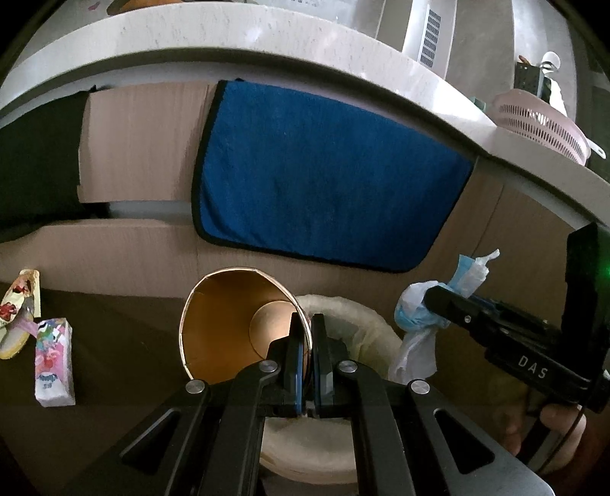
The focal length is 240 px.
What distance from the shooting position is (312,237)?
28.4 centimetres

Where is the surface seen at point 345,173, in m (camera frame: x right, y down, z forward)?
(0.045, -0.094, 0.247)

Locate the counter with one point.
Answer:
(266, 45)

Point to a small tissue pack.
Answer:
[53, 362]

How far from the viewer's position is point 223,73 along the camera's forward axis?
164mm

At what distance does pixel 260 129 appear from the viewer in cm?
19.6

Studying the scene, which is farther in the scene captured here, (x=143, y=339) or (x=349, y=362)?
(x=143, y=339)

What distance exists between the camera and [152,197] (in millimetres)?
206

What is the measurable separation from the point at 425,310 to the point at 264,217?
184mm

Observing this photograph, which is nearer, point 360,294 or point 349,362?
point 349,362

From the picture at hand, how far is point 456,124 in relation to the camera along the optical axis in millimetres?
220

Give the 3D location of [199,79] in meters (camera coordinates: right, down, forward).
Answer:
(-0.101, -0.170, 0.159)

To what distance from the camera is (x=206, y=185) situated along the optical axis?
20.7 cm

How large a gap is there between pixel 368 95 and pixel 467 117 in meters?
0.147

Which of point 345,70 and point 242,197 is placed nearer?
point 345,70

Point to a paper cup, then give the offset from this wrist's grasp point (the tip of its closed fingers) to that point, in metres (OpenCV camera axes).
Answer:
(236, 324), offset (-0.044, 0.008, 0.011)

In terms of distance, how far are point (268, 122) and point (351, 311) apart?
0.834 ft

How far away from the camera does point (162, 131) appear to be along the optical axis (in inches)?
6.75

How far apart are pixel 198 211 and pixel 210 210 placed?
0.51 inches

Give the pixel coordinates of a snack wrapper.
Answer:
(13, 311)

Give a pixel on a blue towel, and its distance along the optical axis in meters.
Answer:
(324, 179), 0.244 meters

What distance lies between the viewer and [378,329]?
290mm
